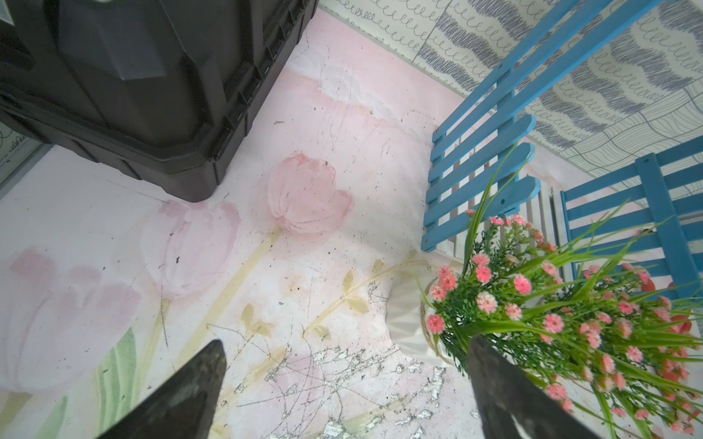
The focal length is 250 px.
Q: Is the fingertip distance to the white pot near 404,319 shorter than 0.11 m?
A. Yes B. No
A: B
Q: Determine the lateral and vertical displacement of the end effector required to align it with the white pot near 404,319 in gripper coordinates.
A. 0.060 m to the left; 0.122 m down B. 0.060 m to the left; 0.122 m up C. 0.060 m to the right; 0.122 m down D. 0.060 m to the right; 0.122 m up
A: C
